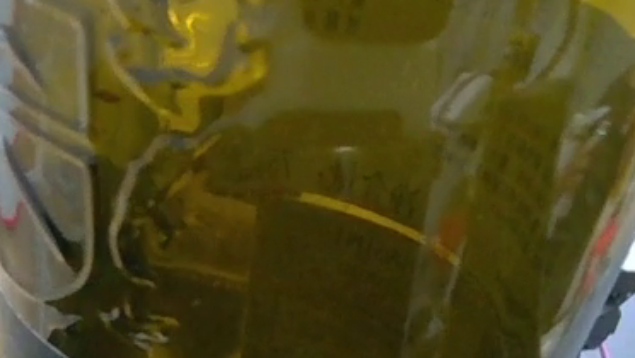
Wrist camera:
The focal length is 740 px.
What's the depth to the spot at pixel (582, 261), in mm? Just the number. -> 82
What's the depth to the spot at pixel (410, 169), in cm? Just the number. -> 6.6
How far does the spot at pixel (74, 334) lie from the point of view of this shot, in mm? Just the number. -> 77
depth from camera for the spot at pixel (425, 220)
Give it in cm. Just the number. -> 6.9
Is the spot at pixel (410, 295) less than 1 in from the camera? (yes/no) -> no
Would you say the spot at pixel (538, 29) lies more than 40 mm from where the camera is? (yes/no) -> yes
